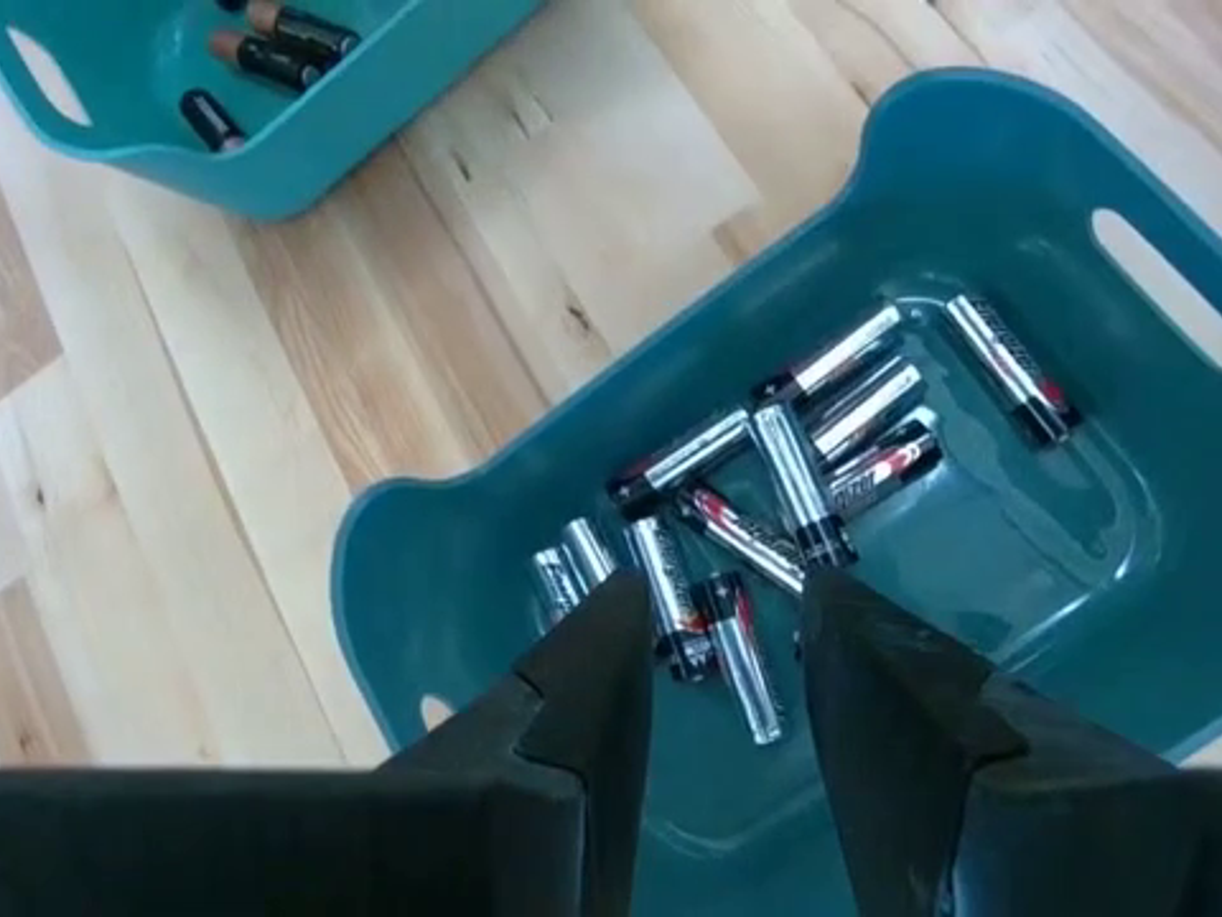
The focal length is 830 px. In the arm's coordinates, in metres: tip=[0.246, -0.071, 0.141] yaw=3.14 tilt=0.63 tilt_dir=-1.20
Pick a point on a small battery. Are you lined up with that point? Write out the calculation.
Small battery: pixel (719, 594)
Where the gripper would land if lowered straight down: (807, 636)
Gap right in the picture ≈ -0.024 m
Gap up in the picture ≈ 0.012 m
Picture right, in the arm's axes = (cos(yaw), sin(yaw)) = (cos(3.14), sin(3.14)) = (-1.000, 0.002)
Picture up, in the arm's axes = (-sin(yaw), cos(yaw)) = (-0.002, -1.000)
Move = gap right × picture right + gap up × picture up = -0.024 × (-1.000, 0.002) + 0.012 × (-0.002, -1.000) = (0.024, -0.012) m
Target = tip + move = (0.246, -0.071) + (0.024, -0.012) = (0.270, -0.083) m
Distance to move = √(0.024² + (-0.012)²) = 0.027 m
Lined up (within 0.02 m)? 0.027 ≥ 0.02, so no
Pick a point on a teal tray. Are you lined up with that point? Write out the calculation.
Teal tray: pixel (1167, 561)
Where the gripper would land if lowered straight down: (807, 636)
Gap right in the picture ≈ 0.095 m
Gap up in the picture ≈ 0.019 m
Picture right, in the arm's axes = (cos(yaw), sin(yaw)) = (cos(3.14), sin(3.14)) = (-1.000, 0.002)
Picture up, in the arm's axes = (-sin(yaw), cos(yaw)) = (-0.002, -1.000)
Move = gap right × picture right + gap up × picture up = 0.095 × (-1.000, 0.002) + 0.019 × (-0.002, -1.000) = (-0.095, -0.019) m
Target = tip + move = (0.246, -0.071) + (-0.095, -0.019) = (0.151, -0.090) m
Distance to move = √((-0.095)² + (-0.019)²) = 0.097 m
Lined up (within 0.02 m)? 0.097 ≥ 0.02, so no
